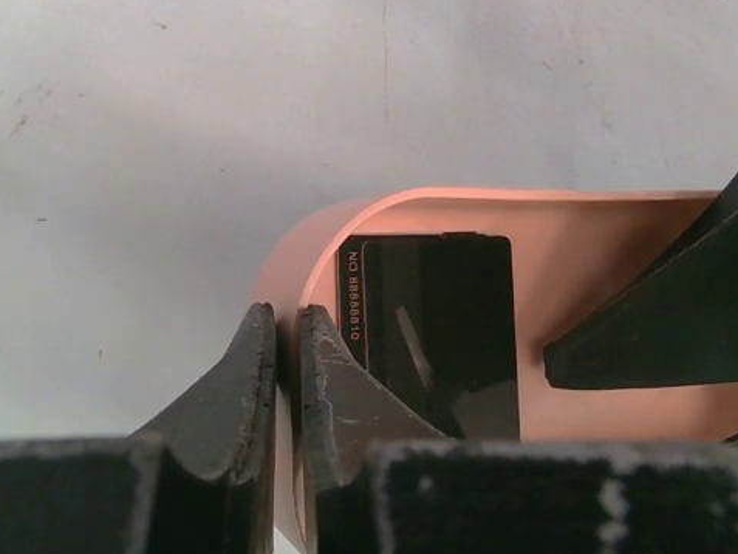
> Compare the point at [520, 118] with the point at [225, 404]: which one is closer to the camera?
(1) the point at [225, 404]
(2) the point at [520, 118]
(1) the point at [225, 404]
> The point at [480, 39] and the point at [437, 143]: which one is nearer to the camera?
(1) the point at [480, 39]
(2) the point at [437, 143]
(2) the point at [437, 143]
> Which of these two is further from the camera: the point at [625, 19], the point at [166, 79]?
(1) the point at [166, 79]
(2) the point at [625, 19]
(2) the point at [625, 19]
